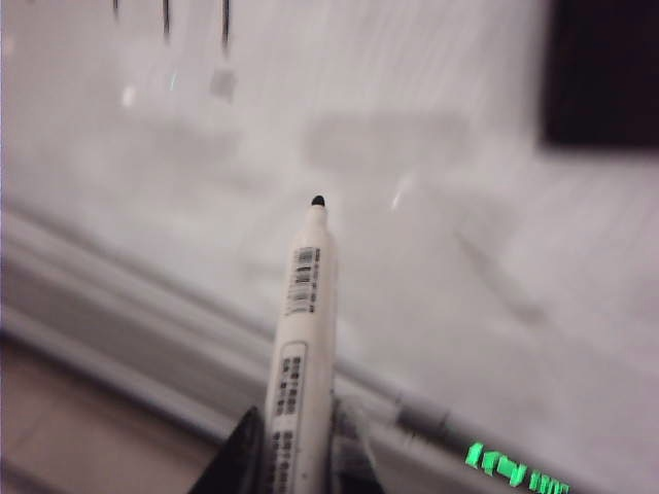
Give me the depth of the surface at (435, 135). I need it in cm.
~22.6 centimeters

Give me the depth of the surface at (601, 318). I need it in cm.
~25.6 centimeters

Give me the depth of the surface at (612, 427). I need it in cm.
~30.4 centimeters

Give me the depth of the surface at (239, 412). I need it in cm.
~35.8 centimeters

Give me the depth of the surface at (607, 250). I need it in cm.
~23.1 centimeters

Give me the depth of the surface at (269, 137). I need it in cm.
~26.0 centimeters

